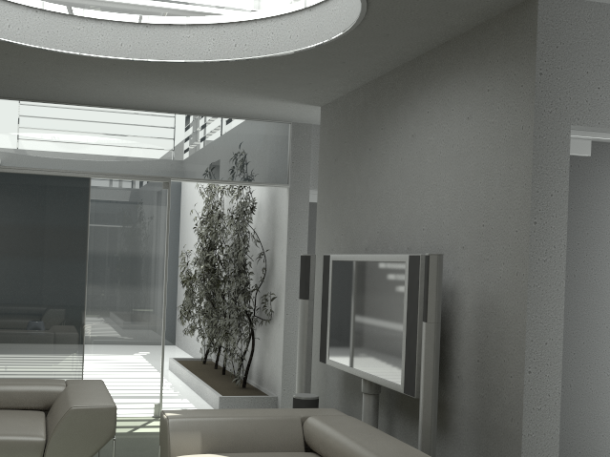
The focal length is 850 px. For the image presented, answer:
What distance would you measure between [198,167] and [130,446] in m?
2.61

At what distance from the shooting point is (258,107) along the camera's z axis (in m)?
7.16

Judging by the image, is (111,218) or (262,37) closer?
(262,37)

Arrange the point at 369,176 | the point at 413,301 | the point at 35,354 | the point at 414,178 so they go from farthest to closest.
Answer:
1. the point at 35,354
2. the point at 369,176
3. the point at 414,178
4. the point at 413,301

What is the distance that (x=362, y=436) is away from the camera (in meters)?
3.99

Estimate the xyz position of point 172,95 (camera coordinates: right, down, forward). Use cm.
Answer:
(-106, -106, 678)

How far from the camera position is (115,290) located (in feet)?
23.9

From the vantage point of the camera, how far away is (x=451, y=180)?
4.79m

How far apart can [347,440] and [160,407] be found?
3.73 m

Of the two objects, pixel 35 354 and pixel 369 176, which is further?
pixel 35 354

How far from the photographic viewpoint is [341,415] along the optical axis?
4607mm

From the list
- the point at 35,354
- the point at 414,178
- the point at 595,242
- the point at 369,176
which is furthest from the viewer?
the point at 35,354

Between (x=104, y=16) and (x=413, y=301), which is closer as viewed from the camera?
(x=413, y=301)

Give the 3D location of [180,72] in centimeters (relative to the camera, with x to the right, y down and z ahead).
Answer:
(-87, -109, 592)

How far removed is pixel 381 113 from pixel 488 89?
56.0 inches

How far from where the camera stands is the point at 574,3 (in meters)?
4.12

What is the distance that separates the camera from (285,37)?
527 centimetres

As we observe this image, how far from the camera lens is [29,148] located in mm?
7128

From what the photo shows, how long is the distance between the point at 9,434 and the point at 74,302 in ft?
9.12

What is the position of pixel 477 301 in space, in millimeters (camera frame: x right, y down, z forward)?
(896, 383, 4433)

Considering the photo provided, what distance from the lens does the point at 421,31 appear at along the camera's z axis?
473 centimetres

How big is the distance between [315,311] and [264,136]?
1.79m

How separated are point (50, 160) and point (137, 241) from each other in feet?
3.33
